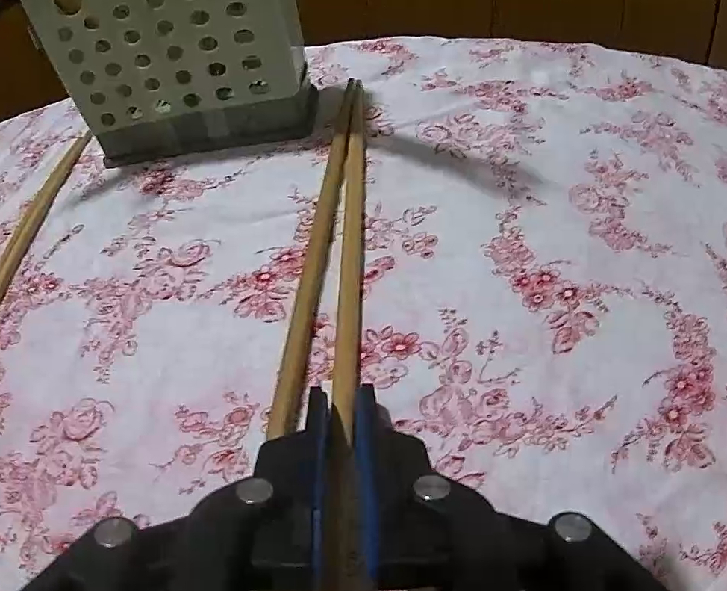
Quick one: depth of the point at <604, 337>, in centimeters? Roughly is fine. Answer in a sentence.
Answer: In this image, the depth of the point at <604, 337> is roughly 14 cm.
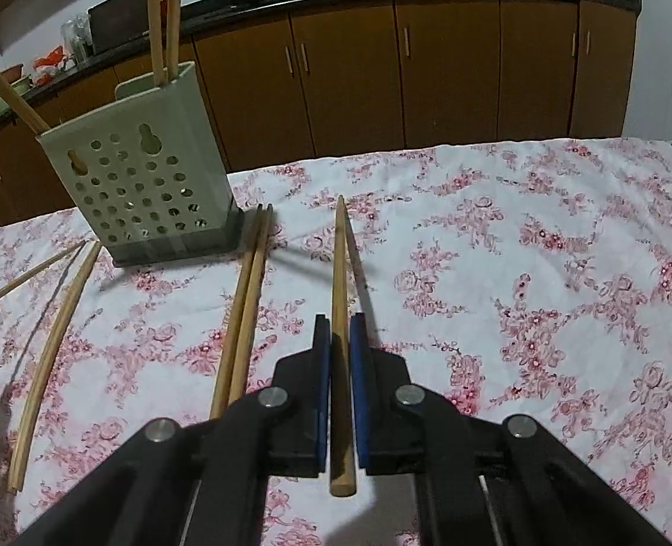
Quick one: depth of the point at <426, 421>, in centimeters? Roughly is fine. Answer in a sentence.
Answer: In this image, the depth of the point at <426, 421> is roughly 7 cm.
